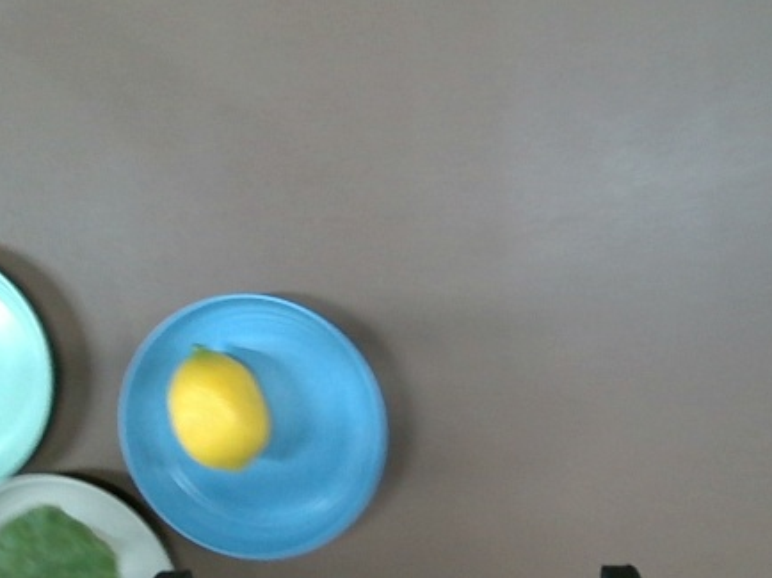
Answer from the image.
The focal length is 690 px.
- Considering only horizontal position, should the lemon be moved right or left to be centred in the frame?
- Right.
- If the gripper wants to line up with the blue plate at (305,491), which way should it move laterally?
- Left.
